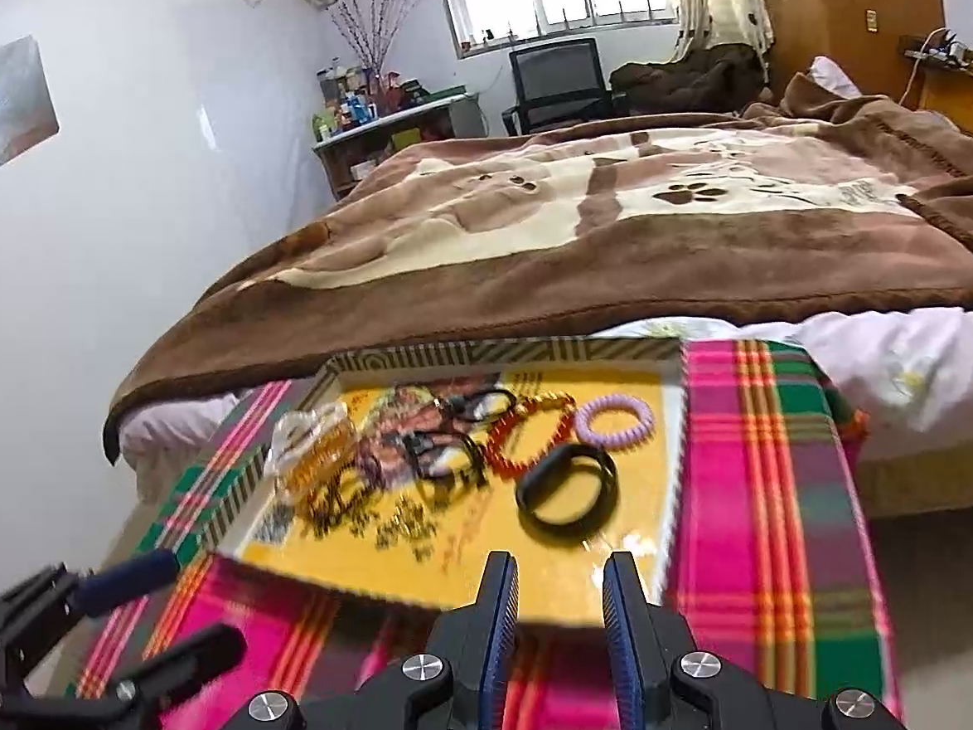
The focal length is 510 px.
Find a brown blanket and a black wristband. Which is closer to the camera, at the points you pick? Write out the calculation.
Brown blanket: pixel (801, 208), depth ~ 74.0 cm
Black wristband: pixel (552, 470), depth ~ 31.8 cm
Comparison: 31.8 < 74.0
Closer: black wristband
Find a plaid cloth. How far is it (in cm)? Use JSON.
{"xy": [777, 590], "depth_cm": 24.3}
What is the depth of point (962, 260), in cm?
54.8
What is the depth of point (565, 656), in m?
0.24
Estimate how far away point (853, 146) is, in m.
1.04
